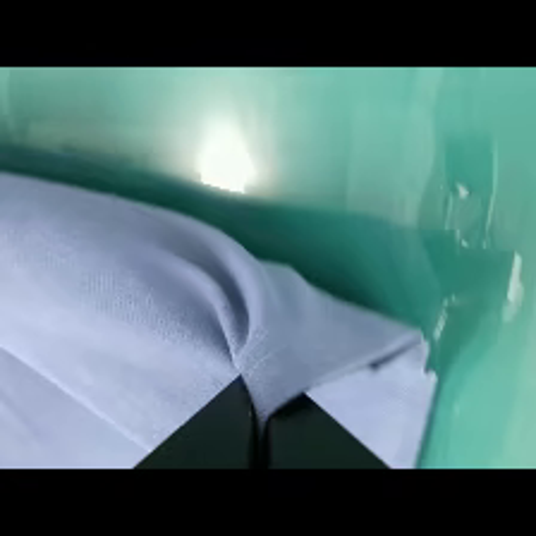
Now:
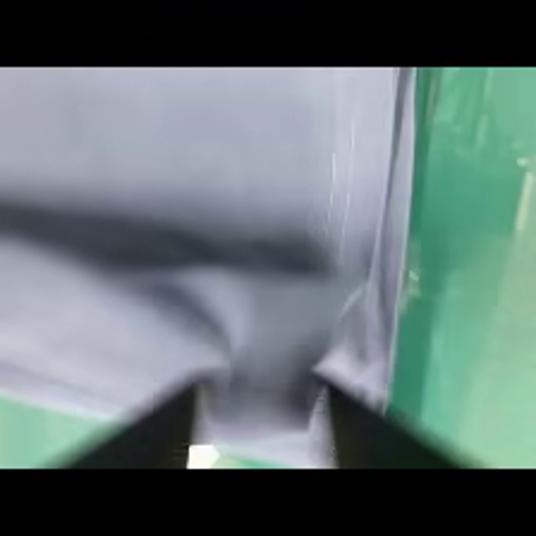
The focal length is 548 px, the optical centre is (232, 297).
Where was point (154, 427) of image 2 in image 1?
on the gripper
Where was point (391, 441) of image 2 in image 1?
on the gripper
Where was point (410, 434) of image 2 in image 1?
on the gripper
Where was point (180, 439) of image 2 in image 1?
on the gripper
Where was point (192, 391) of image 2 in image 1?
on the gripper
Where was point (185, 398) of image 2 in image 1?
on the gripper
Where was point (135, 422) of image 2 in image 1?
on the gripper
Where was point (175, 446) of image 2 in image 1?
on the gripper
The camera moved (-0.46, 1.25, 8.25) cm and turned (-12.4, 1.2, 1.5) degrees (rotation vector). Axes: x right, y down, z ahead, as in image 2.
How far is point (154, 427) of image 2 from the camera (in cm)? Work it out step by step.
In image 1: it moves with the camera, so can't triangulate
Depth by eye: about 12.3 cm
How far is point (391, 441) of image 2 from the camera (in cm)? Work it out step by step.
In image 1: it moves with the camera, so can't triangulate
Depth by eye: about 11.4 cm
